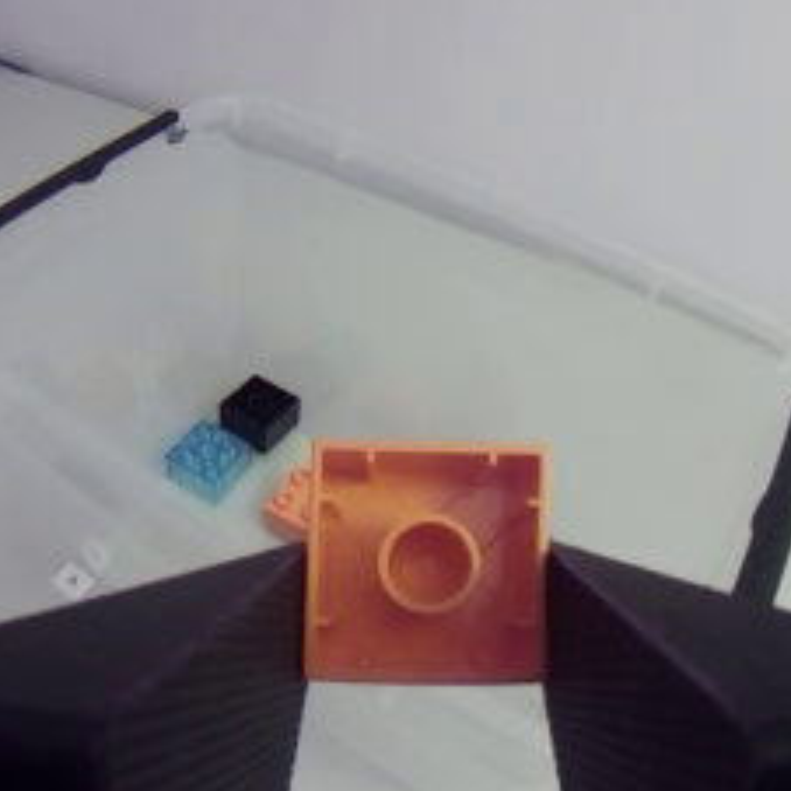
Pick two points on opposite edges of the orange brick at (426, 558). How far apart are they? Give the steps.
True size ~ 3.1 cm
Edge pixels: (424, 682), (429, 447)
Apparent size = sqrt((429 - 424)**2 + (682 - 447)**2) = 235 px
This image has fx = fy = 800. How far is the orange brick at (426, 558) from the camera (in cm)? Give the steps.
Distance from the camera = focal length * true size / apparent size = 800 * 3.1 / 235 = 10.6 cm
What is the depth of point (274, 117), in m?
0.336
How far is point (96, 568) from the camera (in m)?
0.356
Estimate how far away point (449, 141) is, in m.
0.571
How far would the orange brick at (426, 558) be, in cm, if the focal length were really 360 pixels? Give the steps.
Distance from the camera = focal length * true size / apparent size = 360 * 3.1 / 235 = 4.7 cm
